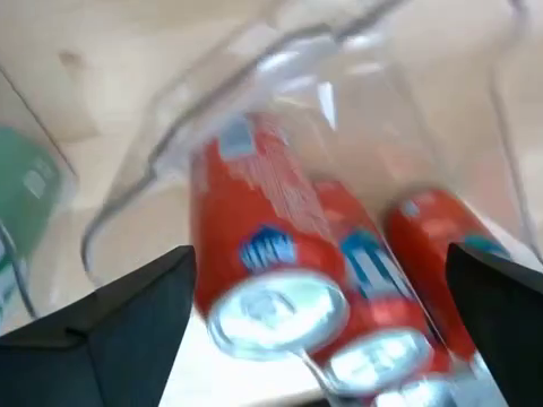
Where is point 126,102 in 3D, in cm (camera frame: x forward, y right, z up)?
(22.6, -8.8, 6.2)

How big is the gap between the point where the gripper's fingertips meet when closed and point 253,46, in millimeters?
164

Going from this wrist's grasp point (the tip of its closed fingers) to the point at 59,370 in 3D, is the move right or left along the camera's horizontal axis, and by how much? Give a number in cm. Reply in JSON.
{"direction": "left", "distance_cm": 4.5}

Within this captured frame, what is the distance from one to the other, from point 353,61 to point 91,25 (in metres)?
0.158

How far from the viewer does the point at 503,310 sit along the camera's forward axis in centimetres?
8.0

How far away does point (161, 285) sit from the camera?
0.085m

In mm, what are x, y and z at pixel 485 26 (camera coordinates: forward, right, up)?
(245, 146, 121)

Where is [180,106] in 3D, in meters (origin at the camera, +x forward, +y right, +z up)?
(0.235, -0.057, 0.061)

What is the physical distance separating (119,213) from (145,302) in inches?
8.19

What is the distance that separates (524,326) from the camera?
74mm

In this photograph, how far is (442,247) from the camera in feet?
0.822

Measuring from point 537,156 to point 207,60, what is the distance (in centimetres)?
30.2

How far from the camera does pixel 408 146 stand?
11.42 inches

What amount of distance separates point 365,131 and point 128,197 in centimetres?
17.9

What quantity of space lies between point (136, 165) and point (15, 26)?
0.319ft

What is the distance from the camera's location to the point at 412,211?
0.284 meters

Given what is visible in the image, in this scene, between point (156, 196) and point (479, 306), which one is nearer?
point (479, 306)

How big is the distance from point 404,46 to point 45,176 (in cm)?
24.1

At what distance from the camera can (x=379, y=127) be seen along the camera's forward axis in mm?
275

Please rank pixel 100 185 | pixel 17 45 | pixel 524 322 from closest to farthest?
pixel 524 322 → pixel 17 45 → pixel 100 185

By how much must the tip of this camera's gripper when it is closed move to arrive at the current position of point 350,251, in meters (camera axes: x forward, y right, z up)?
(0.121, 0.035, -0.011)

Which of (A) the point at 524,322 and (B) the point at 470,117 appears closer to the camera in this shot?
(A) the point at 524,322

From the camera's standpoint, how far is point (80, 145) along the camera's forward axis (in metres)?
0.236

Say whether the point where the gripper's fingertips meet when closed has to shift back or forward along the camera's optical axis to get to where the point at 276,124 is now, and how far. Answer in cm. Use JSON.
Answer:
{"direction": "forward", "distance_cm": 14.5}

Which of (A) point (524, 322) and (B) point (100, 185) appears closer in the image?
(A) point (524, 322)

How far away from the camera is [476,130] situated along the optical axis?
295 millimetres

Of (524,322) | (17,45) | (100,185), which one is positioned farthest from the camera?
(100,185)
